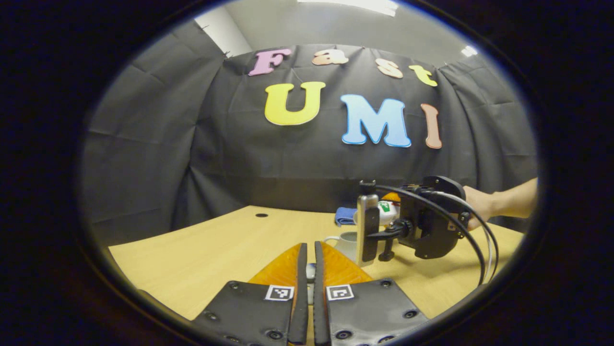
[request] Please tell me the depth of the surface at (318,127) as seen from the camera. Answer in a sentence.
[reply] I'd estimate 0.737 m.
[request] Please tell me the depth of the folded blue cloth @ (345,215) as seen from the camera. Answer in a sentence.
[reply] I'd estimate 0.617 m.
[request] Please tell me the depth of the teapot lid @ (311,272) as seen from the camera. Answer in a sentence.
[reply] I'd estimate 0.079 m.
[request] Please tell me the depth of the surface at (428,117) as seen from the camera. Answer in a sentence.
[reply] I'd estimate 0.663 m.
